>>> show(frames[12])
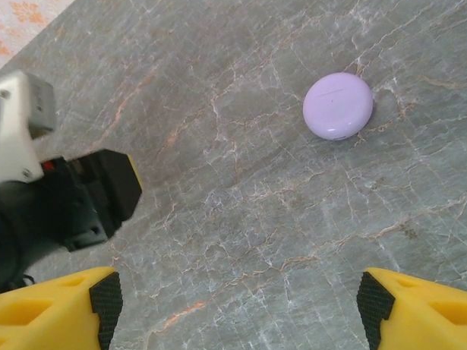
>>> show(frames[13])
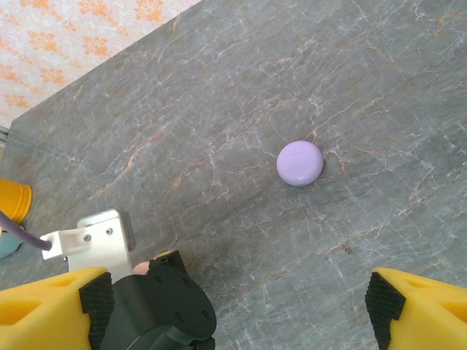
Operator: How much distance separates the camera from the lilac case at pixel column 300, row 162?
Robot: I'd estimate 304 mm.
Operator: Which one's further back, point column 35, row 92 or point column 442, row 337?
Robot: The more distant is point column 35, row 92.
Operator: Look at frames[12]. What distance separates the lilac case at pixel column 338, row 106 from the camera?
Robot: 205 mm or so.
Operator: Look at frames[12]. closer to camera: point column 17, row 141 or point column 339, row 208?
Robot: Point column 17, row 141, by the look of it.
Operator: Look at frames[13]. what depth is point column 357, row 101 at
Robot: Estimated at 317 mm.
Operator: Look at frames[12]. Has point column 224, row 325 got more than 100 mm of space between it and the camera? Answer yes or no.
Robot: Yes.
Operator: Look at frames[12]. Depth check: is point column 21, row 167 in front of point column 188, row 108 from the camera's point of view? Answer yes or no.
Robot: Yes.
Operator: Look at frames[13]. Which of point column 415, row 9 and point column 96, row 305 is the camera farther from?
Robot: Point column 415, row 9 is the farther one.
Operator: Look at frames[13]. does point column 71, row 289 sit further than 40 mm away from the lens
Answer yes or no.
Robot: Yes.
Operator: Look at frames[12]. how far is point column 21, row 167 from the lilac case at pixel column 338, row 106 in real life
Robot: Approximately 207 mm.
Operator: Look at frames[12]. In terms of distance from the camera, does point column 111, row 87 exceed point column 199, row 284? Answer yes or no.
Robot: Yes.
